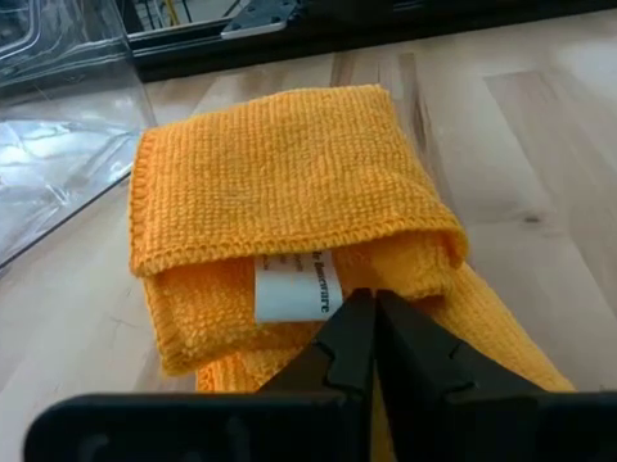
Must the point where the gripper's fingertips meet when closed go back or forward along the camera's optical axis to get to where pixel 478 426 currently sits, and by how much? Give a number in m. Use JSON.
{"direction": "back", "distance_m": 0.064}

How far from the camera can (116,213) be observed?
7.24 inches

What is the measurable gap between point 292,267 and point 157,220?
0.033 metres

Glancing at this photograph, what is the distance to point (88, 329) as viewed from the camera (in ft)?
0.447

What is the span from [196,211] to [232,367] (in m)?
0.039

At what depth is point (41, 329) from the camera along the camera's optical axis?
5.48 inches

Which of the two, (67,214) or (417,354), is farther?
(67,214)

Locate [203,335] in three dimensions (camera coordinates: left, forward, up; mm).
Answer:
(23, 92, -23)

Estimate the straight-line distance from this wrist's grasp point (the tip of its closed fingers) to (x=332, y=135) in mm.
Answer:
48

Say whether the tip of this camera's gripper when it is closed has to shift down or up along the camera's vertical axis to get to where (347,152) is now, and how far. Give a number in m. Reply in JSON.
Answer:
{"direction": "up", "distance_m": 0.041}

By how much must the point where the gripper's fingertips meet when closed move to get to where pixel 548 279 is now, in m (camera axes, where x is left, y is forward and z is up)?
(-0.053, 0.009, 0.006)

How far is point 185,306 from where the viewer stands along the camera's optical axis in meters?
0.095

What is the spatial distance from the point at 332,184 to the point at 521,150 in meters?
0.108

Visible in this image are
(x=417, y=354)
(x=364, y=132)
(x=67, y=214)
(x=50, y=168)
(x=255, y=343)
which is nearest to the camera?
(x=417, y=354)

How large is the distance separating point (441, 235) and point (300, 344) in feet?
0.139

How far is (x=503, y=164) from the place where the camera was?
16.4 cm

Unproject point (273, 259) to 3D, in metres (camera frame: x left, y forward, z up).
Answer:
(0.008, 0.097, -0.007)

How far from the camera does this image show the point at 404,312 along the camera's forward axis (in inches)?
3.50

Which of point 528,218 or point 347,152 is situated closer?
point 347,152

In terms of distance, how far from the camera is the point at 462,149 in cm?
17.8

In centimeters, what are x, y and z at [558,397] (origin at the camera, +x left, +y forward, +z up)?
(-2.1, 3.4, -1.4)

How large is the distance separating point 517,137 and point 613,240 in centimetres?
7.0

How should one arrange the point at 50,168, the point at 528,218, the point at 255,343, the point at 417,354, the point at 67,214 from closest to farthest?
the point at 417,354 < the point at 255,343 < the point at 528,218 < the point at 67,214 < the point at 50,168

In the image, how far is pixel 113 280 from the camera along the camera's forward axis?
153 millimetres

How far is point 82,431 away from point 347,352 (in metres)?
0.043

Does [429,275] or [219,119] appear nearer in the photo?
[429,275]

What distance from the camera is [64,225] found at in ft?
0.599
